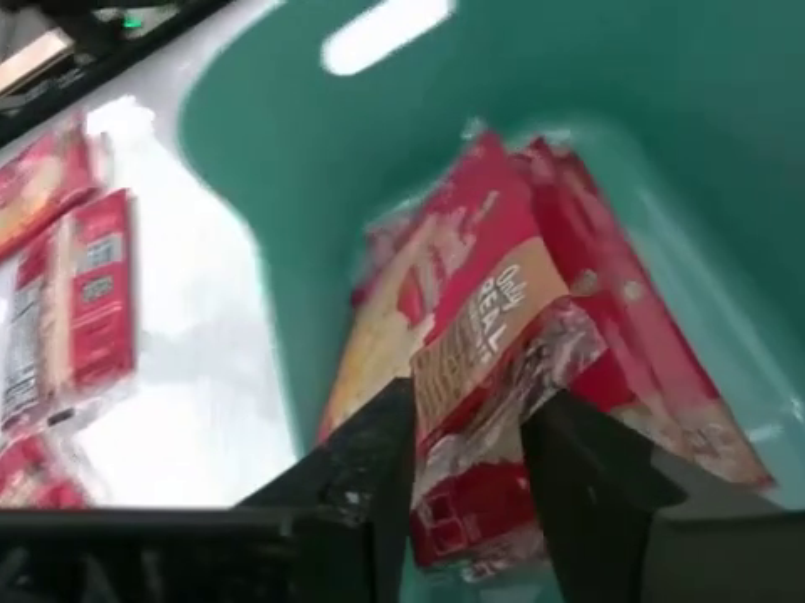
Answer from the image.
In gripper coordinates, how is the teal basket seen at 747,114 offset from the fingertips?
93 millimetres to the right, then 53 millimetres up, then 80 millimetres forward
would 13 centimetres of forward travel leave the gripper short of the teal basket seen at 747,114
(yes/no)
no
